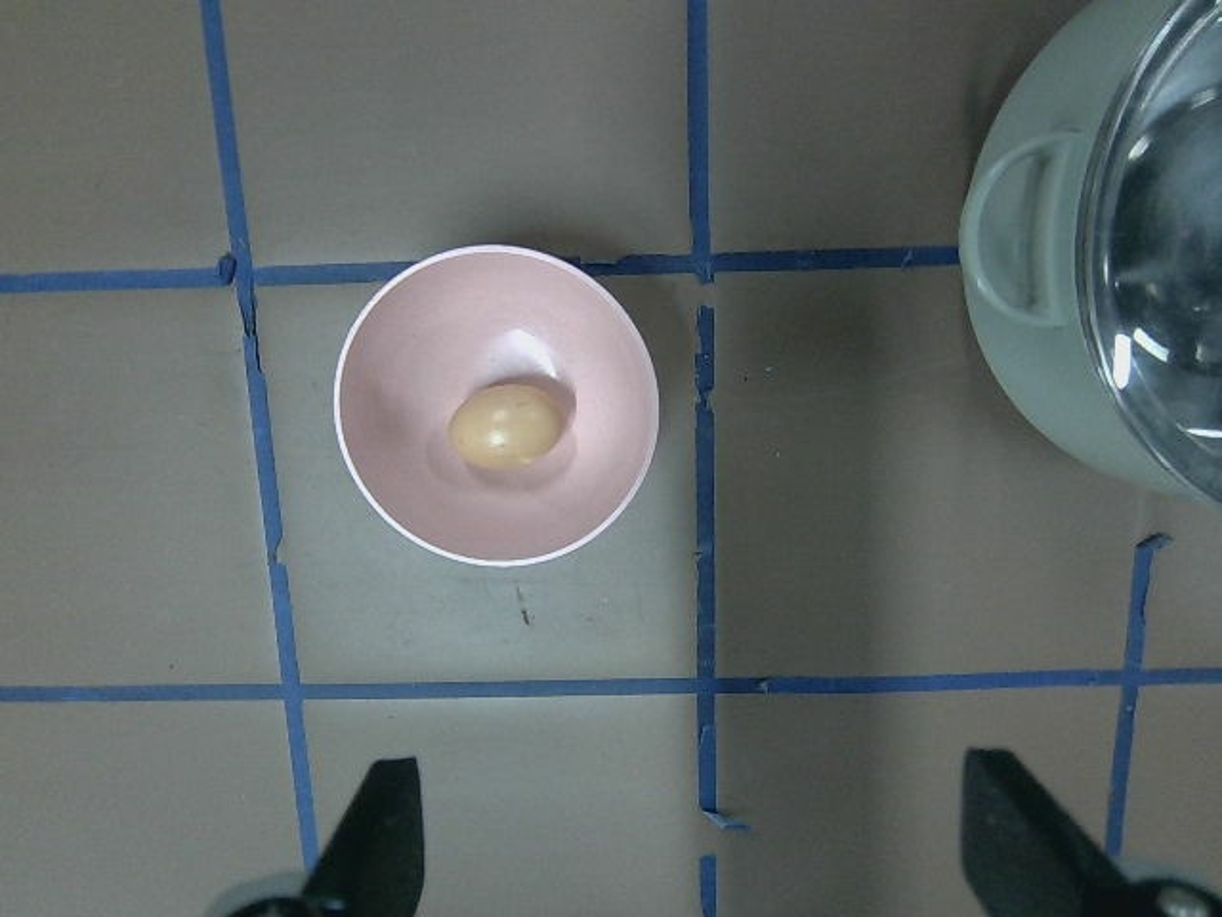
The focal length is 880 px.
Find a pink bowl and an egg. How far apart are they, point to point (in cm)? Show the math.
Pink bowl: pixel (482, 316), depth ~ 44.8 cm
Egg: pixel (506, 425), depth ~ 43.3 cm
Gap in the image plane ~ 5.8 cm
Depth gap = 44.8 - 43.3 = 1.5 cm
Straight-line distance = sqrt(gap in the image plane**2 + depth gap**2) = sqrt(5.8**2 + 1.5**2) = 6.0 cm
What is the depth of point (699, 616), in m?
0.494
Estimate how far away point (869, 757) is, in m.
0.511
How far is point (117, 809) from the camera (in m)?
0.531
